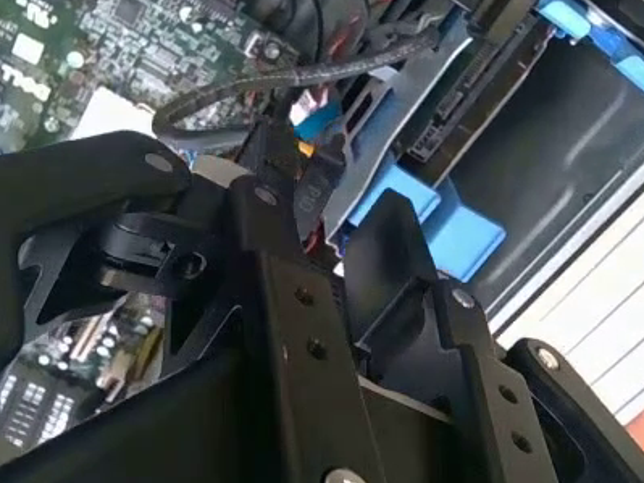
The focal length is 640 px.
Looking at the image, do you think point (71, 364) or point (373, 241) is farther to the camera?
point (71, 364)

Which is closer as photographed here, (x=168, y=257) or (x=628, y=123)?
(x=168, y=257)

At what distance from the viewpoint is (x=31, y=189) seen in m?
0.085

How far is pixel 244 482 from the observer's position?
0.230 ft

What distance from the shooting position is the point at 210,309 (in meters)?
0.102

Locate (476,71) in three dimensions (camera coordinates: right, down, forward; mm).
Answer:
(50, -54, 204)

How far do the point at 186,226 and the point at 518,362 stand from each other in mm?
63

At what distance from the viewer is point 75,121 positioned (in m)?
0.341

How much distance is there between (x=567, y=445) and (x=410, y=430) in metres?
0.032

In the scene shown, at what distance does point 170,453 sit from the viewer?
0.225 feet

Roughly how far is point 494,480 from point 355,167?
174 millimetres

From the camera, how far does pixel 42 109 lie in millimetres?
337

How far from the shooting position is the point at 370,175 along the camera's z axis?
0.728 ft

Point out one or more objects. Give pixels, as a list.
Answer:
- thin black wire (339,75)

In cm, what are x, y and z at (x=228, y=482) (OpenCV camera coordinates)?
(-1.0, 2.6, 6.9)

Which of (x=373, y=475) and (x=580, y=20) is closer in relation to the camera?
(x=373, y=475)

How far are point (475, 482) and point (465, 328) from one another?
0.034 m

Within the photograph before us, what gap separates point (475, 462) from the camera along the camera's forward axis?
0.082 m
